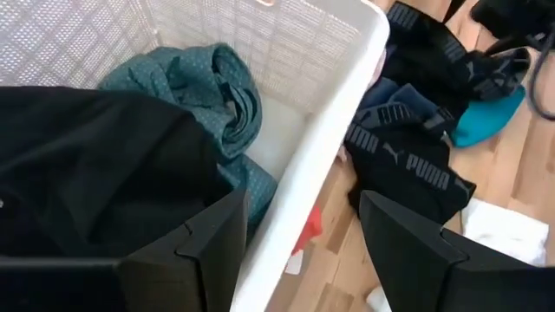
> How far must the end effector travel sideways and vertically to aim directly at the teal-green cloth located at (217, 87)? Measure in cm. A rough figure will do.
left 9 cm, up 2 cm
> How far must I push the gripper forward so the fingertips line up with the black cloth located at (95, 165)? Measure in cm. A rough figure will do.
9 cm
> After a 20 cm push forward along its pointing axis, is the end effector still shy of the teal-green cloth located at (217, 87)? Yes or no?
yes
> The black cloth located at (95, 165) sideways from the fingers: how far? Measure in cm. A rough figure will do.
left 14 cm
